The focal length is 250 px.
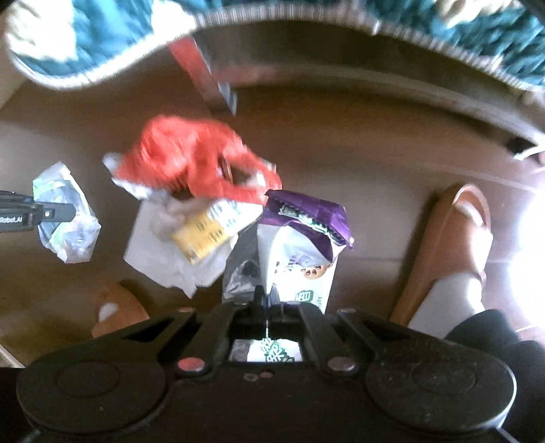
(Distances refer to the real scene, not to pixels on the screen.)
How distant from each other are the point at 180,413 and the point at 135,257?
374mm

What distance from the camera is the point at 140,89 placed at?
14.79 inches

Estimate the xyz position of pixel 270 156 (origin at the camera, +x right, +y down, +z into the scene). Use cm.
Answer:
(0.3, -11.0, 35.5)

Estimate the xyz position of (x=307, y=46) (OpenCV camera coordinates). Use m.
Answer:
(0.042, -0.195, 0.211)

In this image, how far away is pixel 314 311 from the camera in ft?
0.292

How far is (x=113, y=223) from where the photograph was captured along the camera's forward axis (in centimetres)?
37.8

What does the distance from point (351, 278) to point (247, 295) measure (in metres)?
0.256

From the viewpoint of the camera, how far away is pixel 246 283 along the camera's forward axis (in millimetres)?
129

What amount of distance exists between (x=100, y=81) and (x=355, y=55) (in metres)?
0.499

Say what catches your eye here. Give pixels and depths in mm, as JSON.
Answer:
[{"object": "purple-topped cookie packet", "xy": [303, 245], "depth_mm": 136}]

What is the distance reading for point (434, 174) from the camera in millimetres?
325

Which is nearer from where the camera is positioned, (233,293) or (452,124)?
(233,293)

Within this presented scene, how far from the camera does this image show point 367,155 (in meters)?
0.339

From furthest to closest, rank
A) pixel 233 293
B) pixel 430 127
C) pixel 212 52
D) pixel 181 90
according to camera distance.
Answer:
pixel 181 90 → pixel 430 127 → pixel 212 52 → pixel 233 293

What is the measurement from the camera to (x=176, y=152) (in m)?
0.299

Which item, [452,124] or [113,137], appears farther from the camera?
[113,137]

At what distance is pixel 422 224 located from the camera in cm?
33.2

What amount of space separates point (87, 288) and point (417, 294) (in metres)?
0.566
